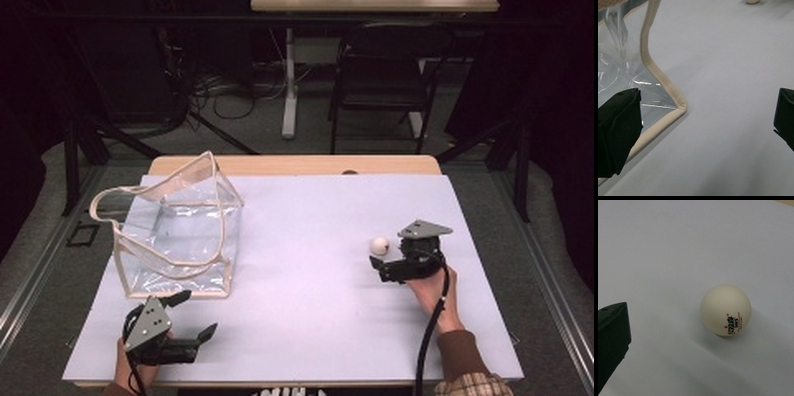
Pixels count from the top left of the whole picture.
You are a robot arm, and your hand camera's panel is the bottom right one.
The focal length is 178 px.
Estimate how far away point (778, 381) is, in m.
0.130
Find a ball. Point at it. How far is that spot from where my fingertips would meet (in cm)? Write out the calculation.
Where the fingertips would meet: at (714, 308), depth: about 11.2 cm
Ball: at (725, 310), depth: about 12.4 cm
Forward = object depth - fingertip depth = 12.4 - 11.2 = 1.2 cm
Right of the fingertips: about 0.9 cm
Down from the fingertips: about 0.2 cm
Distance = sqrt(forward^2 + right^2 + down^2) = sqrt(1.2^2 + 0.9^2 + 0.2^2) = 1.5 cm
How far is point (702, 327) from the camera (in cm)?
15.3
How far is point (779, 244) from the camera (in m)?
0.220
